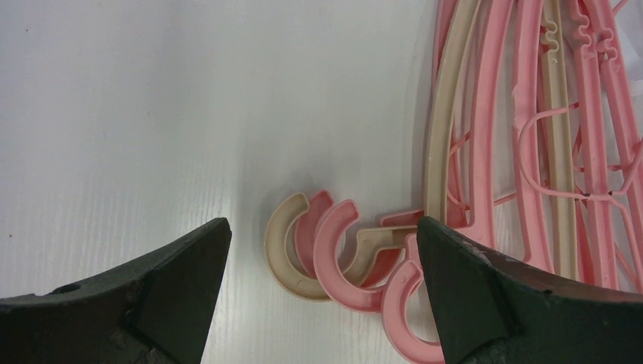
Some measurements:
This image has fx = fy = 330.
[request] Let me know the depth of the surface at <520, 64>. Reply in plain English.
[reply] 0.229 m, roughly.
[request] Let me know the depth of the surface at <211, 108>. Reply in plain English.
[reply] 0.231 m, roughly.
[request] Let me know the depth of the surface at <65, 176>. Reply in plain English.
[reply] 0.215 m, roughly.
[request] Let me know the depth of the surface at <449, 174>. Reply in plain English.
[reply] 0.244 m, roughly.
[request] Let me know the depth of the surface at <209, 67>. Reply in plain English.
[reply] 0.232 m, roughly.
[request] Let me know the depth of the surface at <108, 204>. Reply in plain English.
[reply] 0.218 m, roughly.
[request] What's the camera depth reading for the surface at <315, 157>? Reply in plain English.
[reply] Close to 0.241 m.
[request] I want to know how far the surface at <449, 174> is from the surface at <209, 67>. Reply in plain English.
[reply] Somewhere around 0.191 m.
